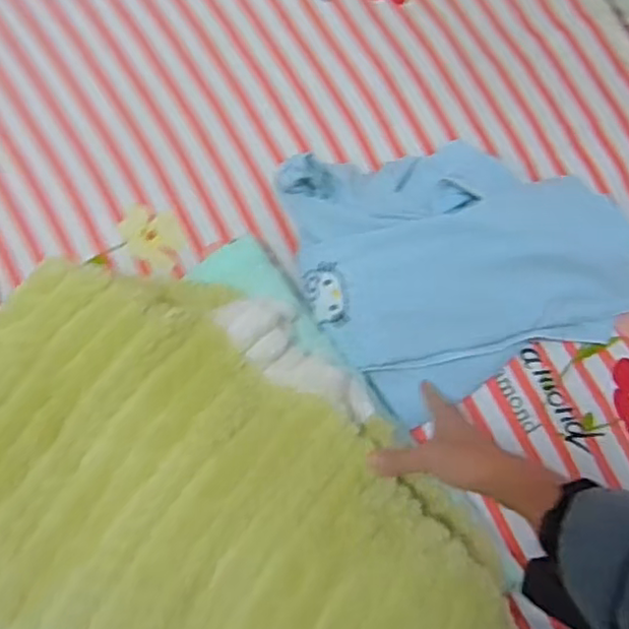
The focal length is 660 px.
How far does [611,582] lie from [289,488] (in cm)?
24.8

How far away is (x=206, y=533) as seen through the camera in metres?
0.541

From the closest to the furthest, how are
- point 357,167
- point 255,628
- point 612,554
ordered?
point 612,554 → point 255,628 → point 357,167

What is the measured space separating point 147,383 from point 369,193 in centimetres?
31.6

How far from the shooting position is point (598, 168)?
2.412 feet

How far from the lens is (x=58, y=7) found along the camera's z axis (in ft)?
2.604

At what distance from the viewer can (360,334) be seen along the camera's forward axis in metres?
0.696

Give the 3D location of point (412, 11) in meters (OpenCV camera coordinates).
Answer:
(0.123, -0.381, 0.776)

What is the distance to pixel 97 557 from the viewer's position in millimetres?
560

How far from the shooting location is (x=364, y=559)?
0.533 m

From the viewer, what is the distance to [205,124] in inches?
30.83

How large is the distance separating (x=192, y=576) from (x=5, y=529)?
6.43 inches

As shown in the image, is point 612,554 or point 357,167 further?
point 357,167

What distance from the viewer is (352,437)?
1.872 feet

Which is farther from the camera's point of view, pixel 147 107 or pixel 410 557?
pixel 147 107

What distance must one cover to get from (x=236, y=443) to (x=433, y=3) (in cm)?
58.4

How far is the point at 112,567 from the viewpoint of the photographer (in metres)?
0.555

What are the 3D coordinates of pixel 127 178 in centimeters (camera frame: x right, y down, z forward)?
(-21.6, -16.5, 77.4)

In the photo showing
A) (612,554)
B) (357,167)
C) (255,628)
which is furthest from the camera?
(357,167)

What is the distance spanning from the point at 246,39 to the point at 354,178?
0.230 metres

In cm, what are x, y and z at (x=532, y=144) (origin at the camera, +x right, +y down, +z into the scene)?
(26.2, -20.6, 74.9)

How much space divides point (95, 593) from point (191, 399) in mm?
164
